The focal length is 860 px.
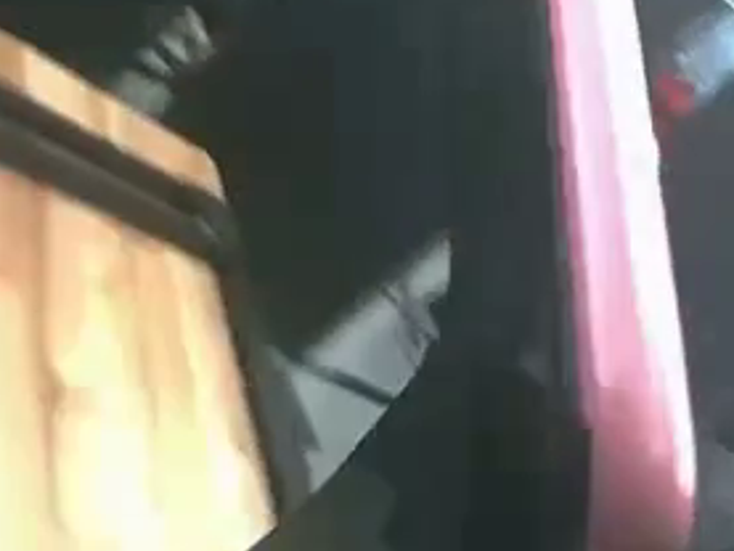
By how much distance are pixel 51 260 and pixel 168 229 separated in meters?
0.155

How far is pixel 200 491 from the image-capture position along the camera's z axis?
0.601m

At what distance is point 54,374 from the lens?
569 mm

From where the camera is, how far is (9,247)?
0.612m

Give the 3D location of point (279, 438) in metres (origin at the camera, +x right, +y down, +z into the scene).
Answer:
(-0.068, 0.128, 0.694)

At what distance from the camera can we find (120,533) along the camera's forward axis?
0.526 m

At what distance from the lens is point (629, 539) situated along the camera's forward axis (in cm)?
6.2

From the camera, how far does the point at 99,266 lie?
678mm

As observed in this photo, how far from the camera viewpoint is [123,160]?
2.535 ft

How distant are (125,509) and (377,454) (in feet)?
1.657

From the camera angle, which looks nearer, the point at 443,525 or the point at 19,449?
the point at 443,525

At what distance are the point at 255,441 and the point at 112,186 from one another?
24.6 centimetres

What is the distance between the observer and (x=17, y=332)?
1.864 feet

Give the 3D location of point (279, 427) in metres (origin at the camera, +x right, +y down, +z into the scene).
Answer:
(-0.069, 0.121, 0.702)

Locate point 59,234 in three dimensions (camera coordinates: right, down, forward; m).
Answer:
(-0.232, -0.032, 0.667)

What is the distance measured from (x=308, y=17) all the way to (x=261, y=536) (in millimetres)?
1032

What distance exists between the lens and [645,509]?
2.48 inches

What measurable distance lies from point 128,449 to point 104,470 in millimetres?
30

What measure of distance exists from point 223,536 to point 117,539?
0.292 ft
